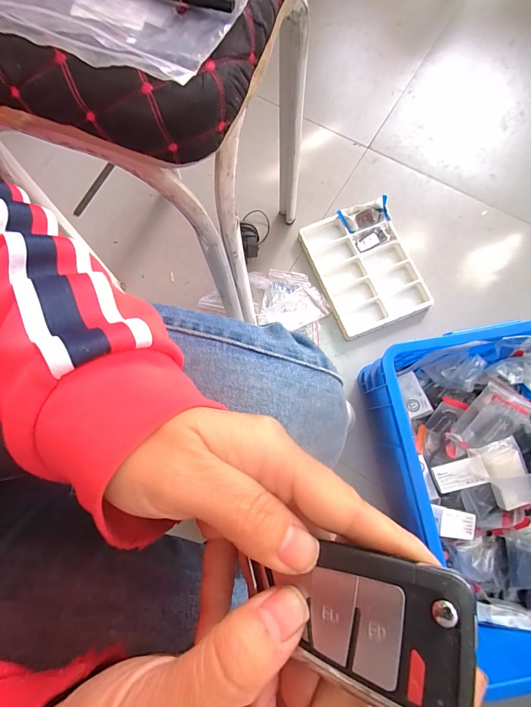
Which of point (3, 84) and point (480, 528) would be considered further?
point (480, 528)

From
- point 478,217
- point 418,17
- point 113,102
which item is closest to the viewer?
point 113,102

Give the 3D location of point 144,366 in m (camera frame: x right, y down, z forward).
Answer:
(-0.052, 0.005, 0.149)

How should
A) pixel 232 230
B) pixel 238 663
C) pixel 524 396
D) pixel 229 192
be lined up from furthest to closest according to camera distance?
pixel 524 396 > pixel 232 230 > pixel 229 192 > pixel 238 663

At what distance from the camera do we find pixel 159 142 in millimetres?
235

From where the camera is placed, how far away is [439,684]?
0.294 ft

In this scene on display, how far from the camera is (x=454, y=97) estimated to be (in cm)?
77.6

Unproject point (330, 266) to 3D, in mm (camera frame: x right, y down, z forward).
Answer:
(130, -173, 687)

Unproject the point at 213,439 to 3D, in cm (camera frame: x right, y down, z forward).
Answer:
(-1.8, 2.9, 11.7)

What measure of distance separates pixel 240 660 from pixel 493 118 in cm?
101.6

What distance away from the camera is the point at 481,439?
0.51 metres

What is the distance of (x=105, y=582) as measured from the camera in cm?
19.0

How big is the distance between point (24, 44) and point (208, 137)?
11.8 centimetres

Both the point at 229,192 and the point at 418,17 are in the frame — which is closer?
the point at 229,192

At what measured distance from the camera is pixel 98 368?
137 millimetres

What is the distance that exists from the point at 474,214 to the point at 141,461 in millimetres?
825

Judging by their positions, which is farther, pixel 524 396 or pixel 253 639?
pixel 524 396

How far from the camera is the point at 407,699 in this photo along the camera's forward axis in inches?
3.64

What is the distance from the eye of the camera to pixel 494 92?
2.510ft

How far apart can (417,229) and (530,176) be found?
0.27 m

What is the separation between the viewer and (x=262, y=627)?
104 millimetres

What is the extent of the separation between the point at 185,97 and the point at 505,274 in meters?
0.68

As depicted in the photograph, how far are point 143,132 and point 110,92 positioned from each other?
0.03 metres
